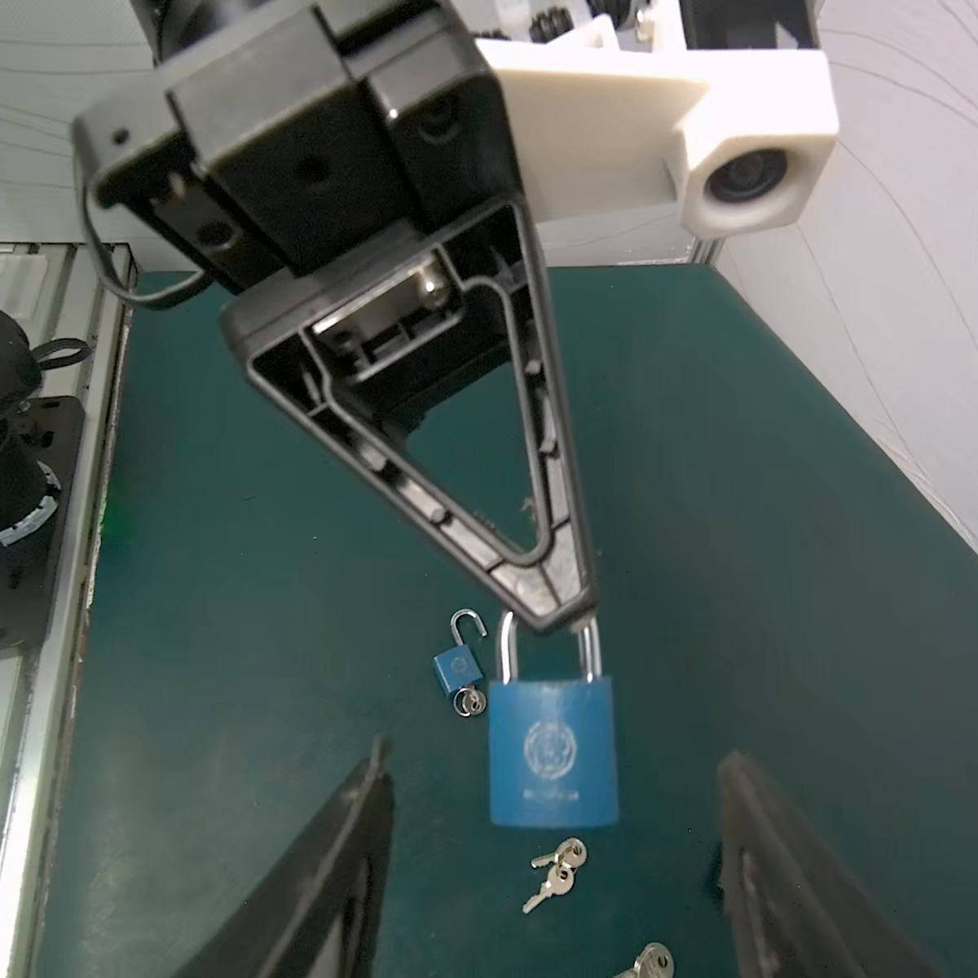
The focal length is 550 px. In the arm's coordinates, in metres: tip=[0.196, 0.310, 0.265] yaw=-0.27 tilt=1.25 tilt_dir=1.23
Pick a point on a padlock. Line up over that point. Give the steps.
Padlock: pixel (552, 721)
Going straight down, the gripper lands at: (542, 798)
Error right in the picture ≈ 0.001 m
Error up in the picture ≈ 0.011 m
Picture right, in the arm's axes = (cos(yaw), sin(yaw)) = (cos(-0.27), sin(-0.27)) = (0.964, -0.267)
Picture up, in the arm's axes = (-sin(yaw), cos(yaw)) = (0.267, 0.964)
Move = error right × picture right + error up × picture up = 0.001 × (0.964, -0.267) + 0.011 × (0.267, 0.964) = (0.004, 0.010) m
Goal = tip + move = (0.196, 0.310) + (0.004, 0.010) = (0.200, 0.320) m
Distance to move = √(0.004² + 0.010²) = 0.011 m
Lined up before the move (within 0.02 m)? 0.011 < 0.02, so yes
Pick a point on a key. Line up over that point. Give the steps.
Key: pixel (557, 884)
Going straight down, the gripper lands at: (542, 798)
Error right in the picture ≈ 0.061 m
Error up in the picture ≈ 0.028 m (as if seen from straight overhead; perspective puts the point's pixel below the landing spot)
Picture right, in the arm's axes = (cos(yaw), sin(yaw)) = (cos(-0.27), sin(-0.27)) = (0.964, -0.267)
Picture up, in the arm's axes = (-sin(yaw), cos(yaw)) = (0.267, 0.964)
Move = error right × picture right + error up × picture up = 0.061 × (0.964, -0.267) + 0.028 × (0.267, 0.964) = (0.066, 0.011) m
Goal = tip + move = (0.196, 0.310) + (0.066, 0.011) = (0.262, 0.321) m
Distance to move = √(0.066² + 0.011²) = 0.067 m
Lined up before the move (within 0.02 m)? 0.067 ≥ 0.02, so no
